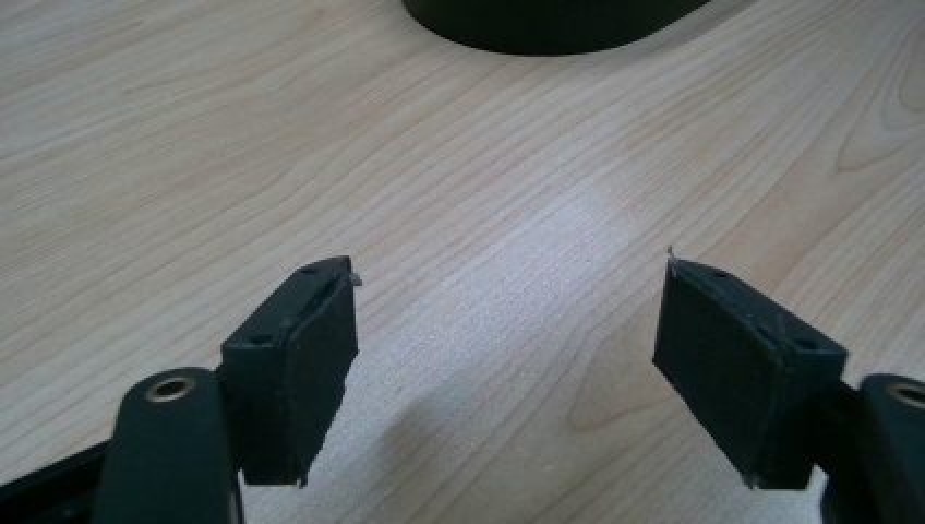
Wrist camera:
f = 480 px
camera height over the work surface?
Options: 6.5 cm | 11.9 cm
11.9 cm
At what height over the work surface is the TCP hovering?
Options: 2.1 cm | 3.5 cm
2.1 cm
